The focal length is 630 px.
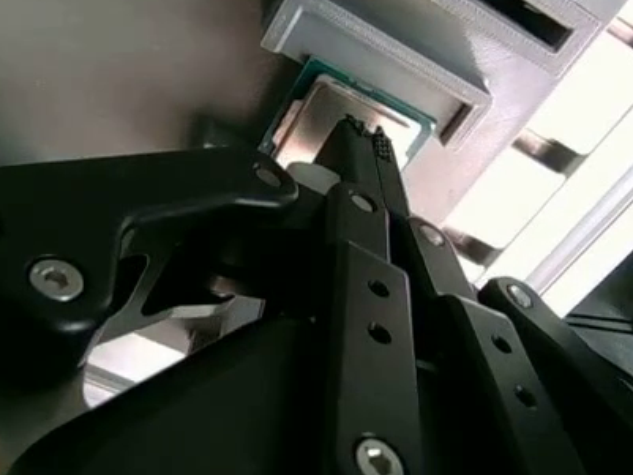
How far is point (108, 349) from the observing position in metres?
0.233

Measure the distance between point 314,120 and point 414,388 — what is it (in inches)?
3.70

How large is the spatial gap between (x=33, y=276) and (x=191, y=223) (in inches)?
1.26

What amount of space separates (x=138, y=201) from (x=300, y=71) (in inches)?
2.89

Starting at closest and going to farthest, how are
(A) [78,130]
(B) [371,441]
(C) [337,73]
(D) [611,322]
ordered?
(B) [371,441] → (C) [337,73] → (A) [78,130] → (D) [611,322]

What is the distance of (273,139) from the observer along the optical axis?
0.533 ft

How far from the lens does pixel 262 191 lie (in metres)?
0.109

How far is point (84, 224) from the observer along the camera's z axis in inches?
3.23

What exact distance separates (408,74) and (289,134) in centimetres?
3.4

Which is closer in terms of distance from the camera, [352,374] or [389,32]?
[352,374]

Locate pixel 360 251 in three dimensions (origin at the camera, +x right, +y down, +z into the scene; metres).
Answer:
(0.007, 0.002, 0.101)

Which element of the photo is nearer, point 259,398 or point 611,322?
point 259,398

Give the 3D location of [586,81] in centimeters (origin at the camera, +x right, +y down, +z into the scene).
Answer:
(7.5, -4.3, 17.0)

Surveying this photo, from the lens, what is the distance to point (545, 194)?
0.630 ft

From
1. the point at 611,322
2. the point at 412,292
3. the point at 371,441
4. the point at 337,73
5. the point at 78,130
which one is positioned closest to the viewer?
the point at 371,441

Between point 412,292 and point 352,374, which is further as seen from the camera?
point 412,292

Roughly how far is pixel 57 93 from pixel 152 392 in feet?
0.410

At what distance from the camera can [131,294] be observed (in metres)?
0.098

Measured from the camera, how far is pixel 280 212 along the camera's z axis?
0.110m

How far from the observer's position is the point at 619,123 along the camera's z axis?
17.8cm

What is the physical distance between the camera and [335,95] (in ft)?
0.503

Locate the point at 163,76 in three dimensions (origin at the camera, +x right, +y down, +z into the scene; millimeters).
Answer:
(-41, -43, 165)

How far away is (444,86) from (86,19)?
3.66 inches
